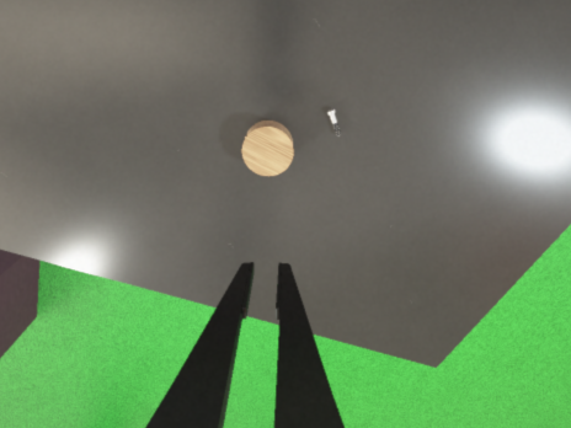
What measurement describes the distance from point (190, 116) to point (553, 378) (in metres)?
2.459

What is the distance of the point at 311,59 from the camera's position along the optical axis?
11.05 inches

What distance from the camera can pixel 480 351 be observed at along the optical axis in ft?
5.673

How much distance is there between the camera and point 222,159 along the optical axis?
0.325 m

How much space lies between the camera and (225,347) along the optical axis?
0.101 meters

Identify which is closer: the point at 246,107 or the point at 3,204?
the point at 246,107

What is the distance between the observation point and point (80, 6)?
26.1cm

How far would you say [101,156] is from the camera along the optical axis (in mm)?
323

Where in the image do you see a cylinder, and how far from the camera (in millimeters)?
(267, 148), 294 millimeters

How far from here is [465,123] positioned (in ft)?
1.014

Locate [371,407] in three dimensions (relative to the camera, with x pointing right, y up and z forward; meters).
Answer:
(0.517, -1.169, 1.970)

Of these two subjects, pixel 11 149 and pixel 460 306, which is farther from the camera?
pixel 460 306

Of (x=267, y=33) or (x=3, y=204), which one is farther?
(x=3, y=204)

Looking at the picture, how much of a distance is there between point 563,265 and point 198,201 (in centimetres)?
175.8

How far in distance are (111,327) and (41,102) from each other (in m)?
1.617

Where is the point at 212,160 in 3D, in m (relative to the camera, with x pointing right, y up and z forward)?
(-0.074, 0.055, 0.326)

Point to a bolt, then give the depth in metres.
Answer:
(334,121), 0.301 metres

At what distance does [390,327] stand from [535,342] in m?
1.794

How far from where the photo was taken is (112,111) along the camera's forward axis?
30.2 centimetres
